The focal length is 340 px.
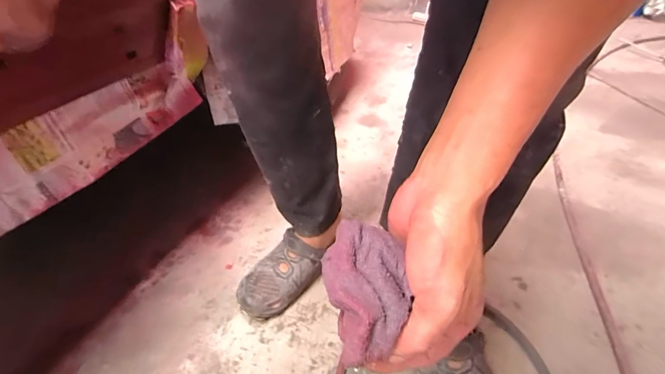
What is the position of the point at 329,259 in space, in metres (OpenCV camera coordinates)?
(-0.003, 0.053, 0.250)

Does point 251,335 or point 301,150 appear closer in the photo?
point 301,150

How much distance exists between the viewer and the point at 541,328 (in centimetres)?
57.9

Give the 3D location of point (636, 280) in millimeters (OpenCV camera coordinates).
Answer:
(535, 164, 635)

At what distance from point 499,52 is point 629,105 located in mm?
1219

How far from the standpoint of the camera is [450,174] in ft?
0.72

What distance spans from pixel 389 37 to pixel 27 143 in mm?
1751

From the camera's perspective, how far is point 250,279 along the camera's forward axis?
63.5cm

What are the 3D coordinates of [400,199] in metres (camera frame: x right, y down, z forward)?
(0.049, 0.009, 0.251)

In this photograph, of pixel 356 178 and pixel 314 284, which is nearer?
pixel 314 284

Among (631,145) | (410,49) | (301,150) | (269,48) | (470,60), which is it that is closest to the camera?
(470,60)

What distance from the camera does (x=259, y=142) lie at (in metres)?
0.48

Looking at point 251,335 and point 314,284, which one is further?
point 314,284

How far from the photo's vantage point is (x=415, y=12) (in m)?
2.03

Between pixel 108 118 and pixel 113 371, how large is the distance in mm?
414

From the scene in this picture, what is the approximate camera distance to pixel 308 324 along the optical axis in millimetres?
595

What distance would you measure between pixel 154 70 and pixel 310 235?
413 millimetres

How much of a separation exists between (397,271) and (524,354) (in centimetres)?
42.9

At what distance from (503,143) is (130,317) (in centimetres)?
67.4

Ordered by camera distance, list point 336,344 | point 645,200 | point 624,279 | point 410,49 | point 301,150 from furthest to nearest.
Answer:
point 410,49 → point 645,200 → point 624,279 → point 336,344 → point 301,150

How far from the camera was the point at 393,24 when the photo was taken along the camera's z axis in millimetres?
2040

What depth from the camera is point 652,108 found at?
1103mm

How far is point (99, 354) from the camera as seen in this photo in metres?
0.56
